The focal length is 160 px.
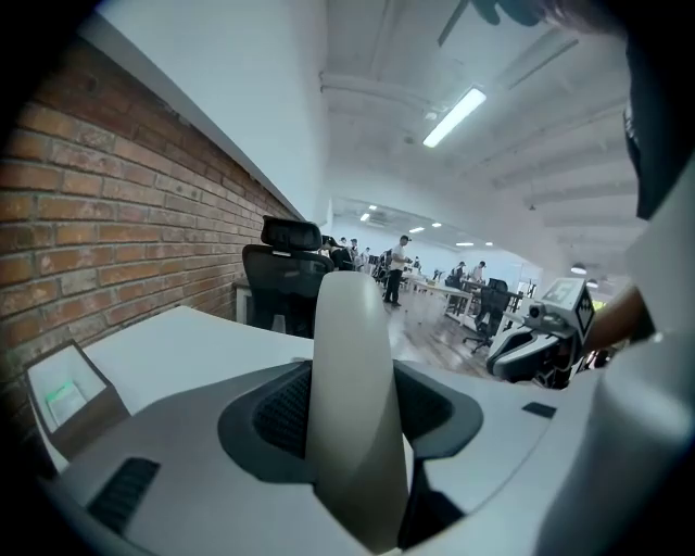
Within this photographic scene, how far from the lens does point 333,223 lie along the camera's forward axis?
5.02m

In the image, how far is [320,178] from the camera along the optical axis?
2580mm

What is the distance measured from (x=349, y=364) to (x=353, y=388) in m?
0.01

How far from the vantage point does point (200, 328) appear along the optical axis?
40.1cm

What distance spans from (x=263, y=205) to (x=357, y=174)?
7.857 ft

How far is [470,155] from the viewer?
219.4 cm

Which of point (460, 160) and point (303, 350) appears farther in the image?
point (460, 160)

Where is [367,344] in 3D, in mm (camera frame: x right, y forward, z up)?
(11, 94, -39)

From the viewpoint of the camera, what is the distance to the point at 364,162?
280.3 centimetres

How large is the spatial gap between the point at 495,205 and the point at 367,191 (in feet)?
10.90

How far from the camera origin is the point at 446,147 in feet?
7.24

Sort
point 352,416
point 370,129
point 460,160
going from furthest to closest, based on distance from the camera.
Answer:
point 460,160 → point 370,129 → point 352,416

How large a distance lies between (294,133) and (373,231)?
429.6cm

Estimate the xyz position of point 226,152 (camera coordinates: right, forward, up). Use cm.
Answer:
(-57.3, 53.8, 59.2)

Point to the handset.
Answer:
(348, 325)

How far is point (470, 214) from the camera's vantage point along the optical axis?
317.8 cm

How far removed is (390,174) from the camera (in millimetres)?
2886

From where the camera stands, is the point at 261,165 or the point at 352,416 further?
the point at 261,165
